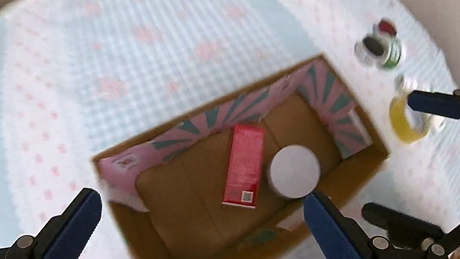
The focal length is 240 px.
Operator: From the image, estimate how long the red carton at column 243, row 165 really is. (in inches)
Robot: 4.0 in
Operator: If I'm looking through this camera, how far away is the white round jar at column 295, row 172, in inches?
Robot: 11.1 in
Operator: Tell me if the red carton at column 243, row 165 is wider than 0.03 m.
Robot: Yes
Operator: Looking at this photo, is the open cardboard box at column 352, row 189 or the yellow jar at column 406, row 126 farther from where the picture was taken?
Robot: The yellow jar
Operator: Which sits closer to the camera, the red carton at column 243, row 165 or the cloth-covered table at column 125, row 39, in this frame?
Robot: The red carton
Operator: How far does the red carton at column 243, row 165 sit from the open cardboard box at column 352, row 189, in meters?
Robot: 0.135 m
